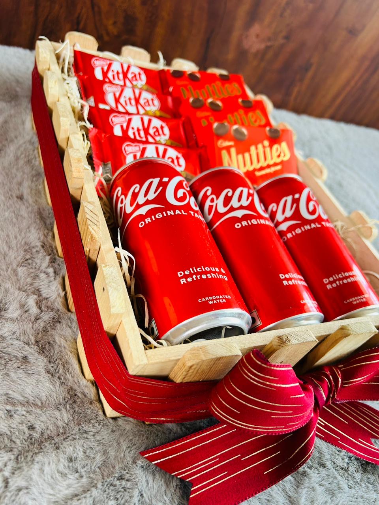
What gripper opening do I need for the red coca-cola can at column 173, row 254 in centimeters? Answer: 5.5
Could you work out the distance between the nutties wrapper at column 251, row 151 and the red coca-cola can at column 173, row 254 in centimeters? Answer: 18.0
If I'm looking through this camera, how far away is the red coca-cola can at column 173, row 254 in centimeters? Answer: 45.2
